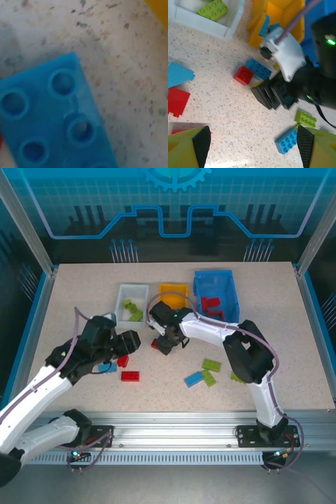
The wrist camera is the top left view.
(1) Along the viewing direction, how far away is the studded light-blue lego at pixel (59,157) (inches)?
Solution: Roughly 3 inches from the viewpoint.
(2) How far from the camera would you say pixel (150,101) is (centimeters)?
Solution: Its depth is about 11 centimeters.
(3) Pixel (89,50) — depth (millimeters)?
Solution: Its depth is about 106 millimeters.
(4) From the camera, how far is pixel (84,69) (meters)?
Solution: 0.11 meters or so.
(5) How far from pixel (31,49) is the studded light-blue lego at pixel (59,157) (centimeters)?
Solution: Estimated: 4 centimeters.
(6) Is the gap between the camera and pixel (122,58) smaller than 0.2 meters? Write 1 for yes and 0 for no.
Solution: 1
